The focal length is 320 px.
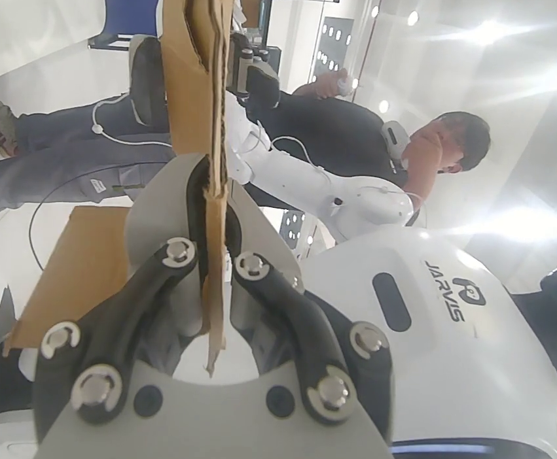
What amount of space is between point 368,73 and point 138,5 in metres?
7.426

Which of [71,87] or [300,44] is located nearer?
[71,87]

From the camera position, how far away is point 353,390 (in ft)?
0.226

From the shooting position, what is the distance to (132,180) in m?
0.850

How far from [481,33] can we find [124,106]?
6.009 metres

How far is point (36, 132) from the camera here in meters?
0.936

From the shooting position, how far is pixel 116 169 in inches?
32.53

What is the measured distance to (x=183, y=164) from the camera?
4.60 inches

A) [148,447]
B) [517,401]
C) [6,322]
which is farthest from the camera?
[6,322]

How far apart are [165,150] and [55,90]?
983 millimetres

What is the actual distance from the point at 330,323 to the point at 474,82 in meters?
6.258

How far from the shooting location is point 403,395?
327 mm

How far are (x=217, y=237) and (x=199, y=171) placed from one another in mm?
29

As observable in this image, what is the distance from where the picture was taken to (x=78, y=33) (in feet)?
1.374

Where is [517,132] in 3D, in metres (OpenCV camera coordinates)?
(3.246, -1.320, 4.584)

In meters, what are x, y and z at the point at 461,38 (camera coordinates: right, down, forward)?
(3.005, -3.093, 5.150)

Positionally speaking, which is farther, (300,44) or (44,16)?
(300,44)

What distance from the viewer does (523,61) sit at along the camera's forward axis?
14.656 ft

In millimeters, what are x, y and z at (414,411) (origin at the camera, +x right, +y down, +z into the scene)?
(120, 162, 321)

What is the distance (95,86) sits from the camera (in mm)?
1715

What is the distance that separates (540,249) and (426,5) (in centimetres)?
456.5

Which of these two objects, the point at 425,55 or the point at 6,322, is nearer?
the point at 6,322

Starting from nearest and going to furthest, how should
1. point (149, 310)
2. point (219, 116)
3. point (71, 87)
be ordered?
point (149, 310) < point (219, 116) < point (71, 87)
